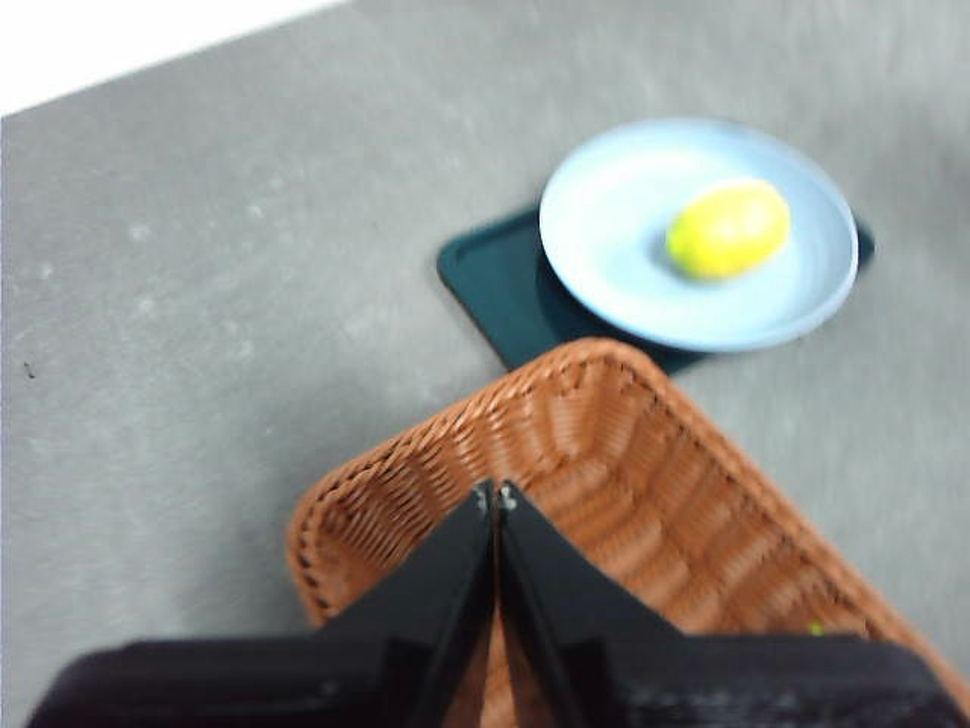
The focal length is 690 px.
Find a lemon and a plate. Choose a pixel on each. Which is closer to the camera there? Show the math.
Lemon: at (738, 220), depth: about 41.4 cm
Plate: at (614, 197), depth: about 50.8 cm
Depths: 41.4 < 50.8
Answer: lemon
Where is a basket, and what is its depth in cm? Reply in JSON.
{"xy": [587, 425], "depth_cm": 37.6}
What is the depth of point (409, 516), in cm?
34.2
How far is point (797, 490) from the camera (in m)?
0.378
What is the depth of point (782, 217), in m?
0.424
